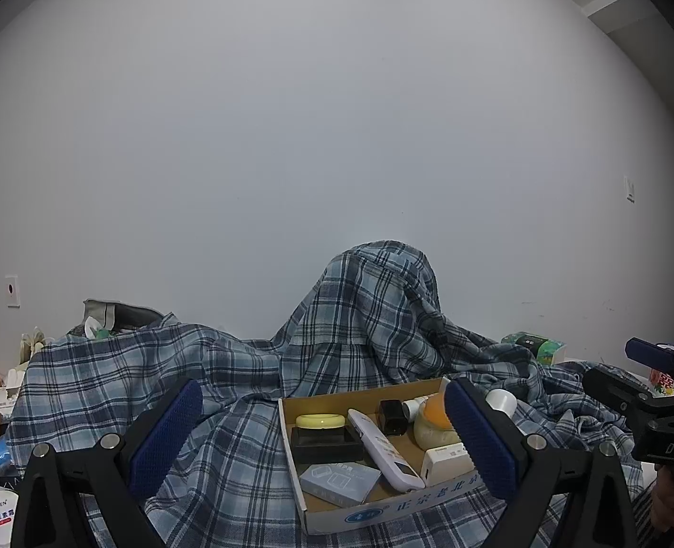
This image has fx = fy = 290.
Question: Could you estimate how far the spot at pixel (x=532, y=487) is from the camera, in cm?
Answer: approx. 4 cm

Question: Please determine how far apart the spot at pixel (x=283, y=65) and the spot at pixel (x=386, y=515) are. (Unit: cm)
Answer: approx. 72 cm

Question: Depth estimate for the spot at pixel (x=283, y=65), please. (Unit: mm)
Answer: approx. 490 mm

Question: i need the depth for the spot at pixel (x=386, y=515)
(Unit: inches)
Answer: approx. 7 in

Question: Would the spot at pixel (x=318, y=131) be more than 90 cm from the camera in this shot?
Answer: no

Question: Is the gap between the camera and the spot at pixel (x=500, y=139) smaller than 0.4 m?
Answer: no

